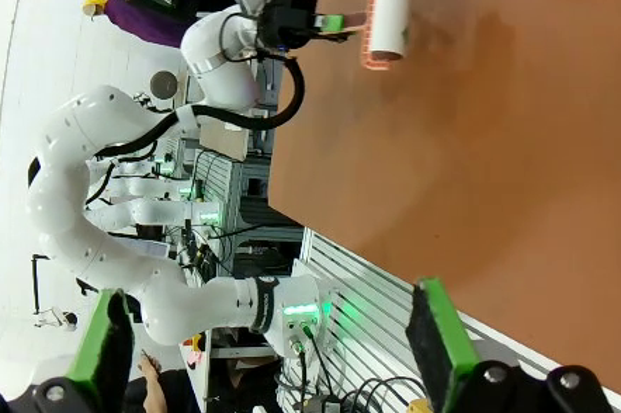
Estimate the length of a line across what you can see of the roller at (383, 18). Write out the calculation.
Real size ≈ 5.2 cm
Endpoints: (367, 16), (408, 21)
Size in pixels = √((408 − 367)² + (21 − 16)²) = 41 px
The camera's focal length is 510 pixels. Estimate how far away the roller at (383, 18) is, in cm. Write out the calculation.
Distance from the camera = focal length × real size ÷ size in pixels = 510 × 5.2 ÷ 41 = 64.7 cm
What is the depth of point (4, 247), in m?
4.139
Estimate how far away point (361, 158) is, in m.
0.897
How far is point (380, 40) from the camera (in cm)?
62.2
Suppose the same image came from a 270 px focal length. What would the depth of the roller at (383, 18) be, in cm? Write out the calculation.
Distance from the camera = focal length × real size ÷ size in pixels = 270 × 5.2 ÷ 41 = 34.2 cm
